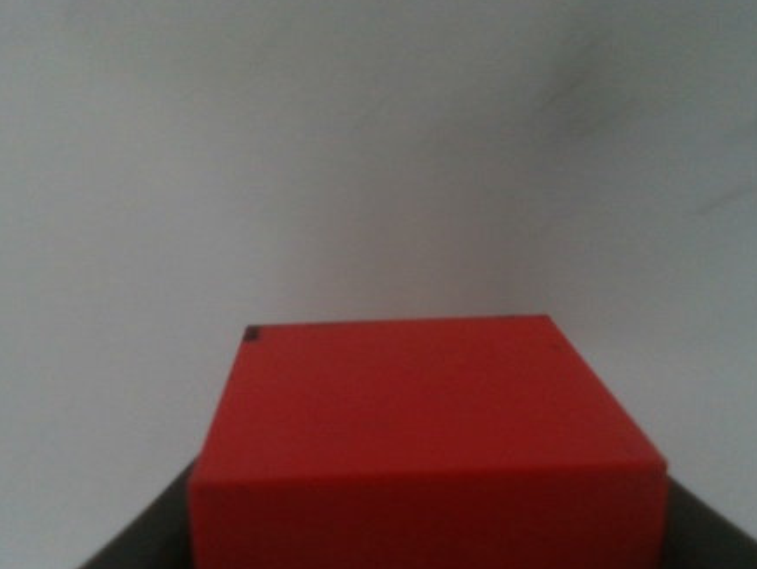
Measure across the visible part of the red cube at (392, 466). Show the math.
True size ≈ 5.6 cm
Edge pixels: (194, 466), (665, 466)
Apparent size = 665 - 194 = 471 px
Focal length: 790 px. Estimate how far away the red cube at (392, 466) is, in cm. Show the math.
Depth = focal length × true size / apparent size = 790 × 5.6 / 471 = 9.4 cm
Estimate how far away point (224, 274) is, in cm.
16.6
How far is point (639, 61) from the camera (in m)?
0.156
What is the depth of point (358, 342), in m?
0.137
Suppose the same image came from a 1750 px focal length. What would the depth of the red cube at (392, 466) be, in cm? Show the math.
Depth = focal length × true size / apparent size = 1750 × 5.6 / 471 = 20.8 cm
